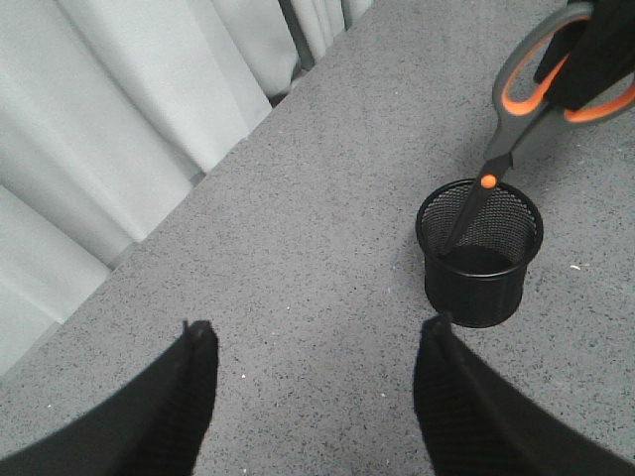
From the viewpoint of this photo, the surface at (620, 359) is 37.7cm away.
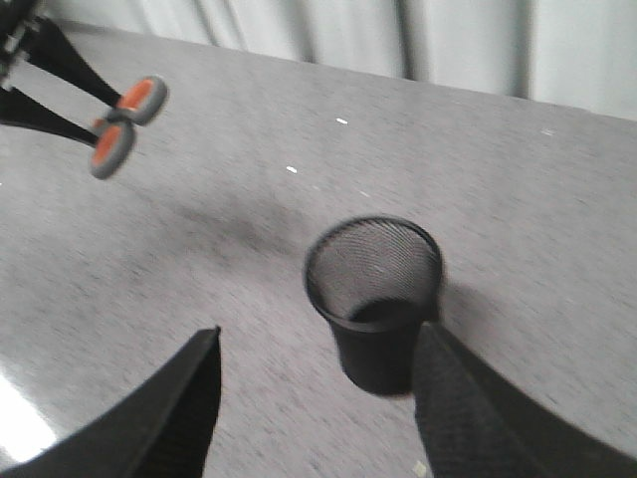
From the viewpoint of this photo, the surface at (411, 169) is 50.0cm away.
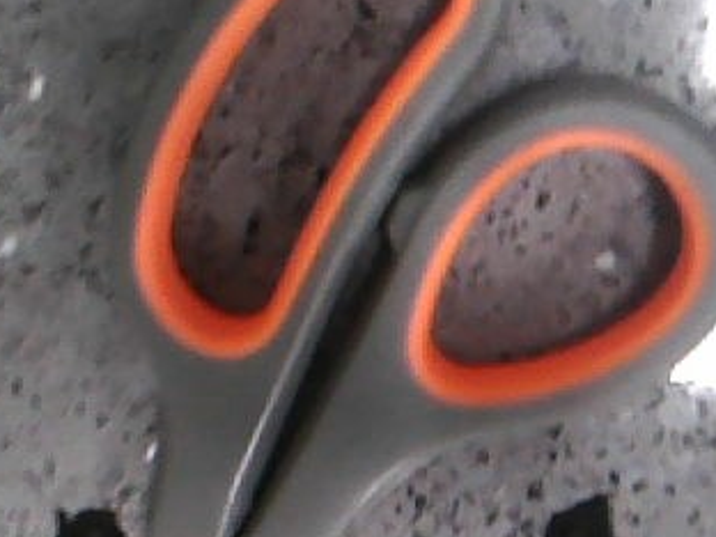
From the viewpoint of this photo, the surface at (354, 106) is 15.4cm away.
